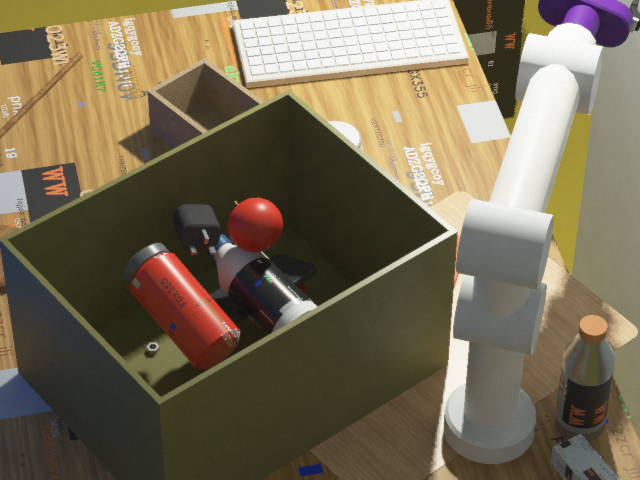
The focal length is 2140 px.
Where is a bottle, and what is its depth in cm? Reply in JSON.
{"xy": [585, 381], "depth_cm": 233.9}
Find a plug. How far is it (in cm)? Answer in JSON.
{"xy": [197, 227], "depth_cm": 240.4}
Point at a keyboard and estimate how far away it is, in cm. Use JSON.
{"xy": [348, 42], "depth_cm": 287.8}
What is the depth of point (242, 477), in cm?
234.3
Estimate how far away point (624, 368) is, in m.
3.33
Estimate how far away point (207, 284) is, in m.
2.58
